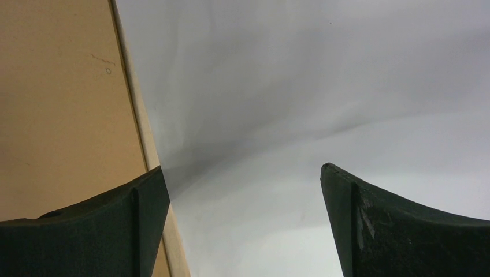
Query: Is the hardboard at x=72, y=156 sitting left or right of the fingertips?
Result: left
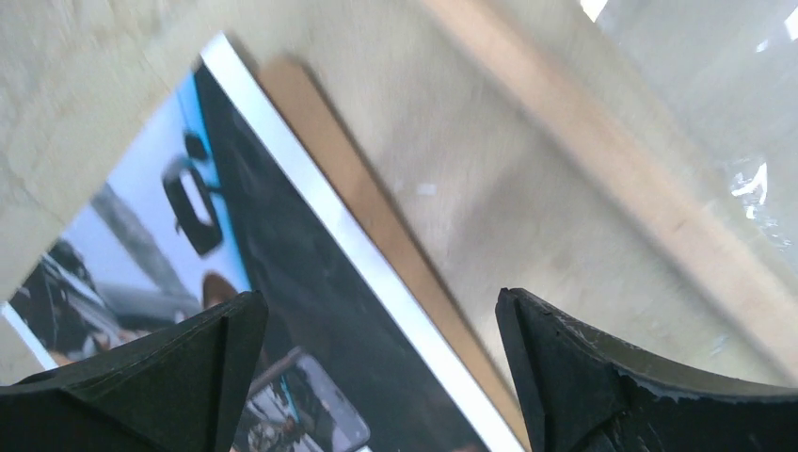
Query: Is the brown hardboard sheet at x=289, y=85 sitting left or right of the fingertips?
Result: left
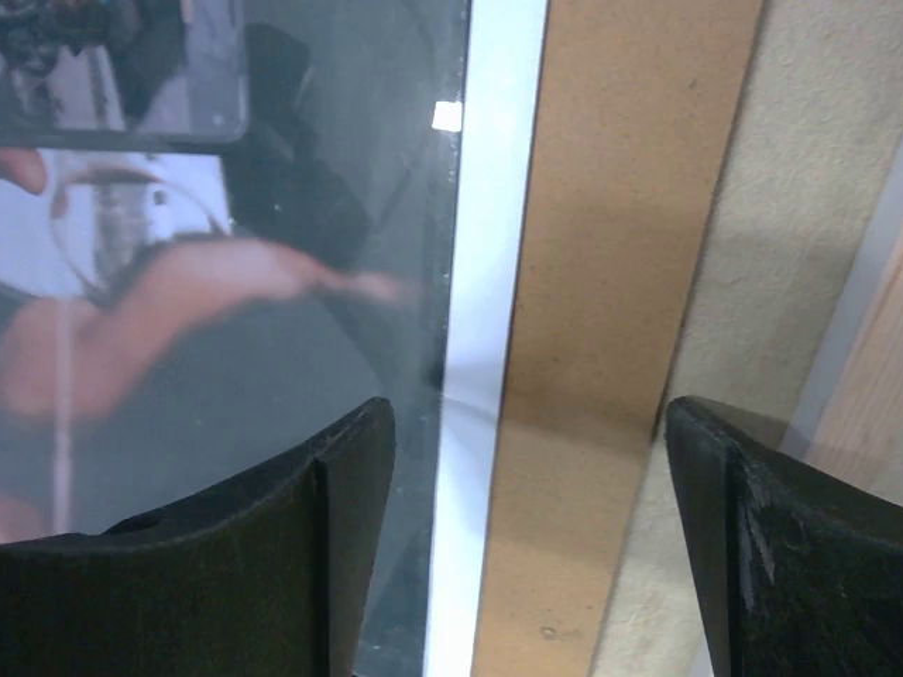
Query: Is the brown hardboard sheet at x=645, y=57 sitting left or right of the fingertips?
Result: right
